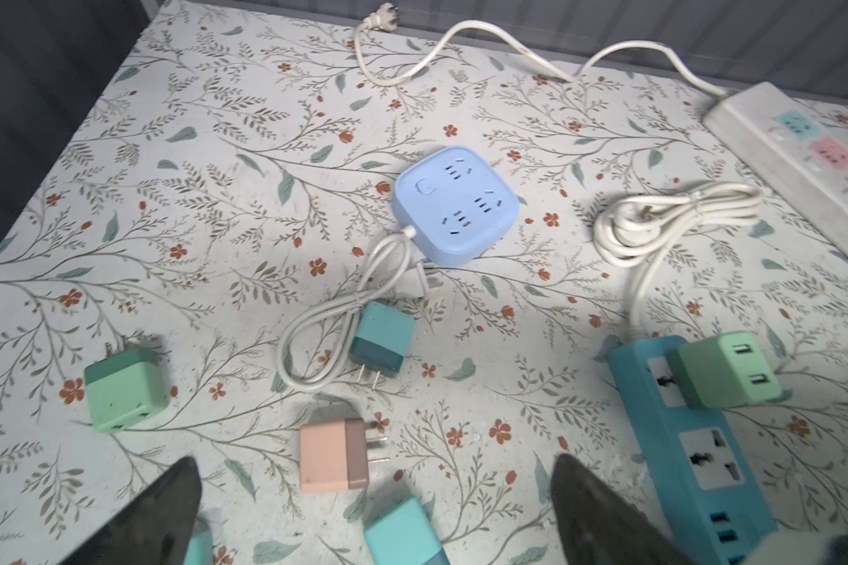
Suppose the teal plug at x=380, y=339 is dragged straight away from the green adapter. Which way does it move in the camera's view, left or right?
left

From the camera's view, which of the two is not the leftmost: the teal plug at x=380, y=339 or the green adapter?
the green adapter

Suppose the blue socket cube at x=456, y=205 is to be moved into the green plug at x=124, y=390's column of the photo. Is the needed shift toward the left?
yes

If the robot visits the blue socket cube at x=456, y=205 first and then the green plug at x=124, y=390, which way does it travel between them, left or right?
left

